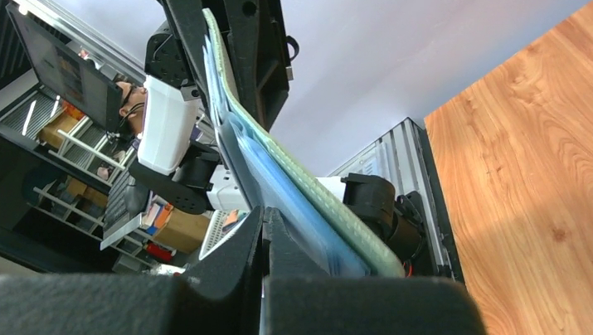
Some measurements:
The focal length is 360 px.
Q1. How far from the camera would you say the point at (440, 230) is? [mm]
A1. 535mm

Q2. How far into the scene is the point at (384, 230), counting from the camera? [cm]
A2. 47.6cm

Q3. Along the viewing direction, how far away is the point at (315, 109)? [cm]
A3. 76.6cm

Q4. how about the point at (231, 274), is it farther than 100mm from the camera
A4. no

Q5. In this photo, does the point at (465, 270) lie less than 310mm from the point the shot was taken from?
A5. no

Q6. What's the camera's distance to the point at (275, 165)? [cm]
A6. 13.1cm

